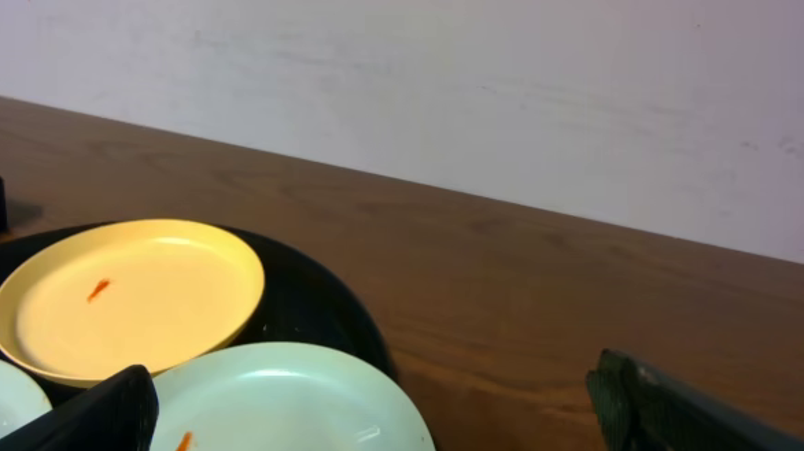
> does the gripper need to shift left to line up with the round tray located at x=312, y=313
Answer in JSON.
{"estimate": true}
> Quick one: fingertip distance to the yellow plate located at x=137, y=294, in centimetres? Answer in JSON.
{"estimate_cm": 31.7}
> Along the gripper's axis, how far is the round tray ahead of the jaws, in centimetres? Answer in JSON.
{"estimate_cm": 22.7}
